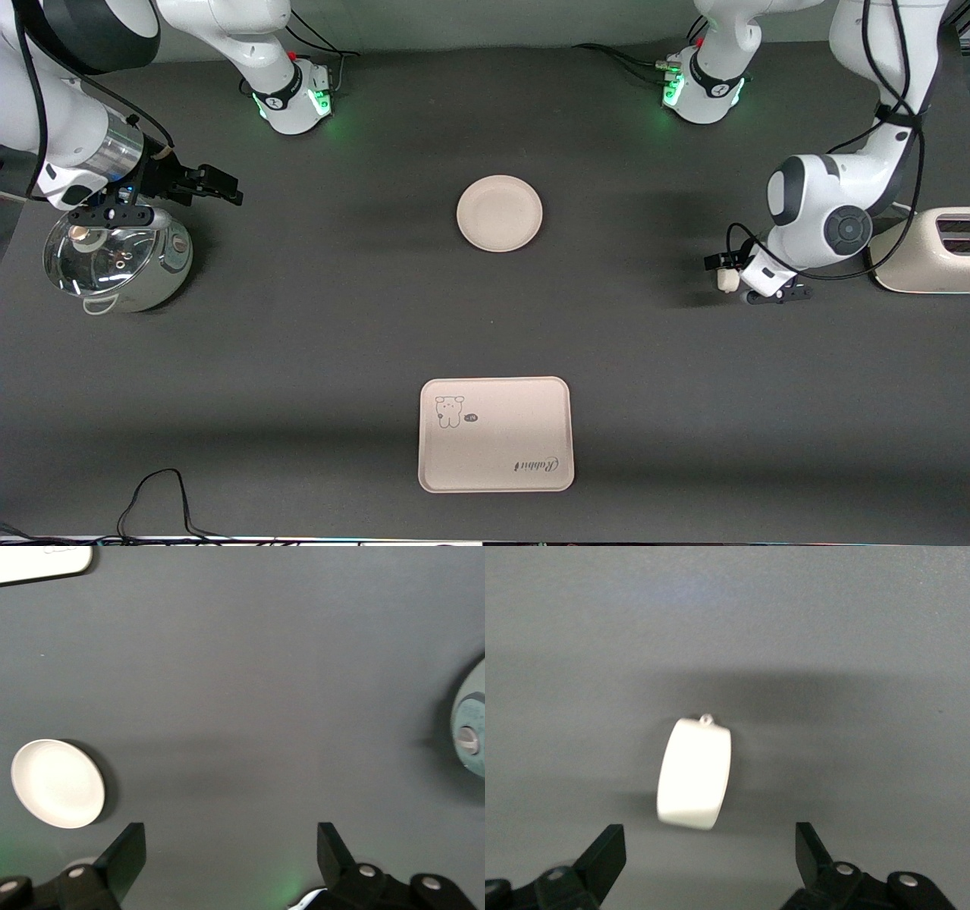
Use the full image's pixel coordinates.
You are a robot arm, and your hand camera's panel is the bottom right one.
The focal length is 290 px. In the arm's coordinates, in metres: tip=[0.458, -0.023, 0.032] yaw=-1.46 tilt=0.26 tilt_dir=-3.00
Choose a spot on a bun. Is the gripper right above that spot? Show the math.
Bun: pixel (695, 773)
Spot straight below the gripper: (713, 804)
Offset right in the image ~ -0.008 m
Offset up in the image ~ 0.041 m
Image right, in the arm's axes = (cos(yaw), sin(yaw)) = (cos(-1.46), sin(-1.46)) = (0.111, -0.994)
Image up, in the arm's axes = (-sin(yaw), cos(yaw)) = (0.994, 0.111)
Move = offset right * image right + offset up * image up = -0.008 * (0.111, -0.994) + 0.041 * (0.994, 0.111) = (0.040, 0.013) m
Target = tip + move = (0.458, -0.023) + (0.040, 0.013) = (0.498, -0.010) m
Length of the move = sqrt(0.040**2 + 0.013**2) = 0.042 m
Lined up (within 0.02 m)? 0.042 >= 0.02, so no
